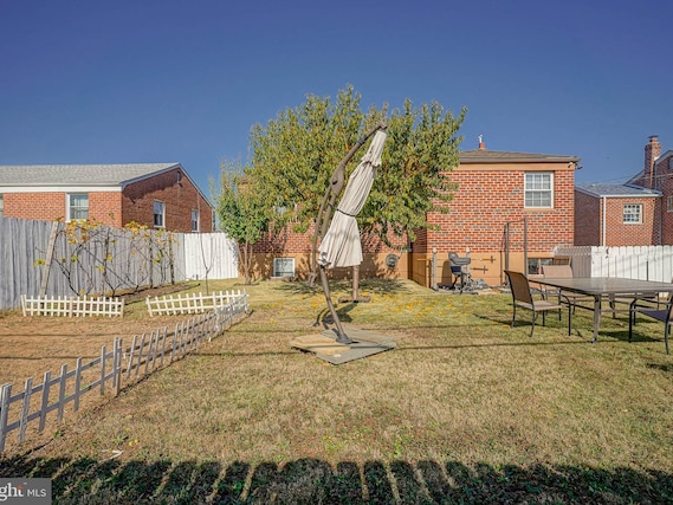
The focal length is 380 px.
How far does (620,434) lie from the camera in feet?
10.5

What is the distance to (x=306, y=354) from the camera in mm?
5872

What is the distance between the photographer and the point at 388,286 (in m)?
14.9

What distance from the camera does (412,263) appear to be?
57.3ft

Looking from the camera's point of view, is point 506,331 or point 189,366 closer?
point 189,366

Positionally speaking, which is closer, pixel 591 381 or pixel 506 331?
pixel 591 381

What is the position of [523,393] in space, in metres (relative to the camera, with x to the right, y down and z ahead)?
(2.07, 1.56, 4.16)

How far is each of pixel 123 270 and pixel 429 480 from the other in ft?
46.8

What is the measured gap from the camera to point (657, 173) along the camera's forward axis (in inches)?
996

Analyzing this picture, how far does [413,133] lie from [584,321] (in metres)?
6.15

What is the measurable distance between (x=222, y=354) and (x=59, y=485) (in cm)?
327

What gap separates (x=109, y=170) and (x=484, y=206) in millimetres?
19062

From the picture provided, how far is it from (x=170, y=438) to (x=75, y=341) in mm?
4733

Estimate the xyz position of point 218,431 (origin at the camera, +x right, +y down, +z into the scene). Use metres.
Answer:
(-1.05, 1.59, 3.42)

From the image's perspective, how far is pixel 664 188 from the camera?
2376cm

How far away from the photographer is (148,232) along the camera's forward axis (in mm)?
15248

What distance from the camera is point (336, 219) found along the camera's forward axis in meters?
5.84

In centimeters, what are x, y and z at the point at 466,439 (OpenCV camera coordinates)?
(111, 158, 320)

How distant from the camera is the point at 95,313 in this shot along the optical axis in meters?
9.26

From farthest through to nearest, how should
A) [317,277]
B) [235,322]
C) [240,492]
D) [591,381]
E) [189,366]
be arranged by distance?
1. [317,277]
2. [235,322]
3. [189,366]
4. [591,381]
5. [240,492]

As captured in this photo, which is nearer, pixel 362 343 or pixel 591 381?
pixel 591 381

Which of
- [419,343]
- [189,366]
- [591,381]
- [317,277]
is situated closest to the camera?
[591,381]

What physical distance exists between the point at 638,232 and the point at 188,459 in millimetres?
29205
